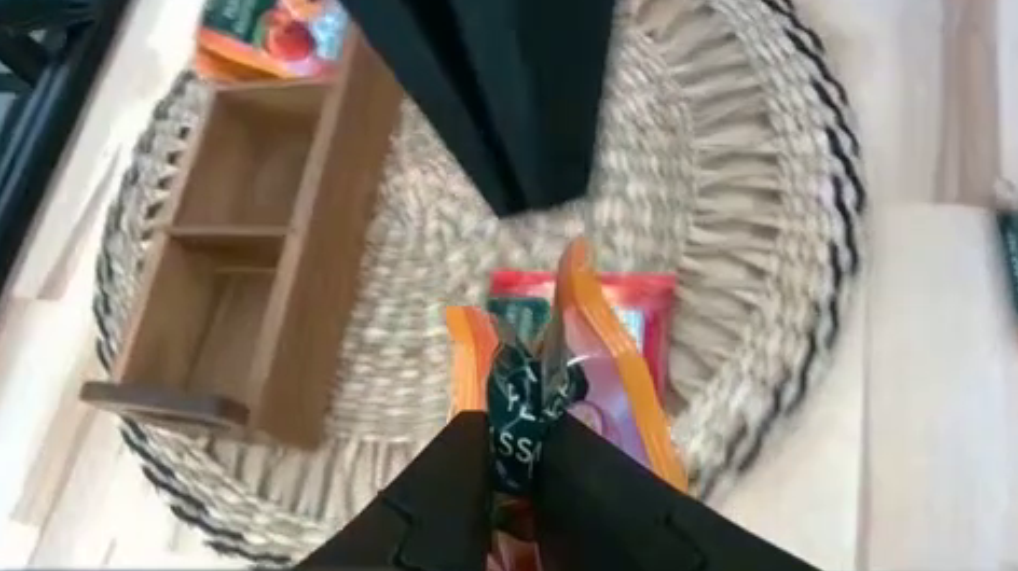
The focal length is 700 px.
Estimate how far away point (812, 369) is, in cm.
25.7
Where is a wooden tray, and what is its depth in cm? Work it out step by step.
Position in the image: (246, 289)
Endpoints: (170, 206), (361, 254)
Apparent size = √((361 - 170)² + (254 - 206)²) = 197 px
True size ≈ 8.8 cm
Distance = focal length × true size / apparent size = 700 × 8.8 / 197 = 31.3 cm
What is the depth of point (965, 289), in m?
0.255
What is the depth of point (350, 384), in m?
0.314
